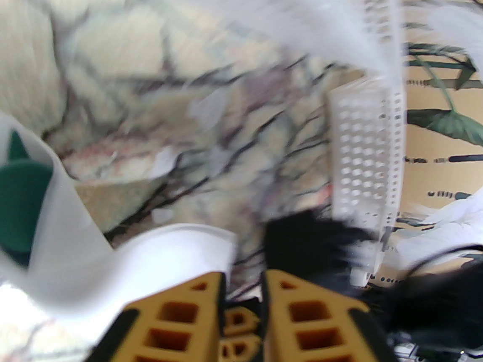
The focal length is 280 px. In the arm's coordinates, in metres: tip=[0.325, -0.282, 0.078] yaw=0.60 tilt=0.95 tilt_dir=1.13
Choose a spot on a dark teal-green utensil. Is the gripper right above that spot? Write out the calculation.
Dark teal-green utensil: at (17, 196)
Going straight down, the gripper lands at: (126, 224)
Offset right in the image ~ -0.060 m
Offset up in the image ~ 0.023 m
Image right, in the arm's axes = (cos(yaw), sin(yaw)) = (cos(0.60), sin(0.60)) = (0.825, 0.565)
Image up, in the arm's axes = (-sin(yaw), cos(yaw)) = (-0.565, 0.825)
Move = offset right * image right + offset up * image up = -0.060 * (0.825, 0.565) + 0.023 * (-0.565, 0.825) = (-0.062, -0.015) m
New position = tip + move = (0.325, -0.282) + (-0.062, -0.015) = (0.263, -0.297) m
Distance to move = sqrt((-0.062)**2 + (-0.015)**2) = 0.064 m
Lined up (within 0.02 m)? 0.064 >= 0.02, so no
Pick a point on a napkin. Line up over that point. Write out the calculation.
Napkin: at (139, 255)
Going straight down, the gripper lands at: (126, 224)
Offset right in the image ~ 0.006 m
Offset up in the image ~ -0.021 m
Image right, in the arm's axes = (cos(yaw), sin(yaw)) = (cos(0.60), sin(0.60)) = (0.825, 0.565)
Image up, in the arm's axes = (-sin(yaw), cos(yaw)) = (-0.565, 0.825)
Move = offset right * image right + offset up * image up = 0.006 * (0.825, 0.565) + (-0.021) * (-0.565, 0.825) = (0.017, -0.014) m
New position = tip + move = (0.325, -0.282) + (0.017, -0.014) = (0.342, -0.296) m
Distance to move = sqrt(0.017**2 + (-0.014)**2) = 0.022 m
Lined up already (within 0.02 m)? 0.022 >= 0.02, so no
